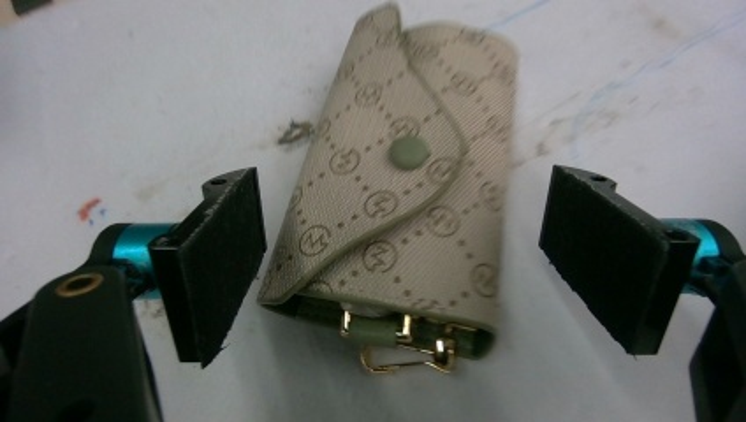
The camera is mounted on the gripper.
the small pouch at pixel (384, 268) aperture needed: 5.6 centimetres
